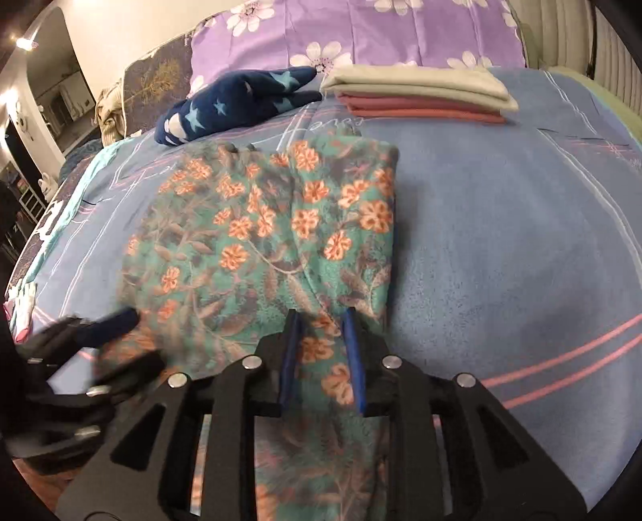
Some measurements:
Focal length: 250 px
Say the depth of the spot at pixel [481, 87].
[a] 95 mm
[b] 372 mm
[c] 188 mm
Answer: [c]
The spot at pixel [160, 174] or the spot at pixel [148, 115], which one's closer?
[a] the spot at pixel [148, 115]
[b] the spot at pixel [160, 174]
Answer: [b]
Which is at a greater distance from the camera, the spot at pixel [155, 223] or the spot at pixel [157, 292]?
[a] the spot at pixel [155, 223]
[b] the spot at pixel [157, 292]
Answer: [a]
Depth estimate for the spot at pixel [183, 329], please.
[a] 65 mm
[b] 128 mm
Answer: [b]
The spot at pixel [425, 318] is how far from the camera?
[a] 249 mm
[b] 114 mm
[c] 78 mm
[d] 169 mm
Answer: [b]
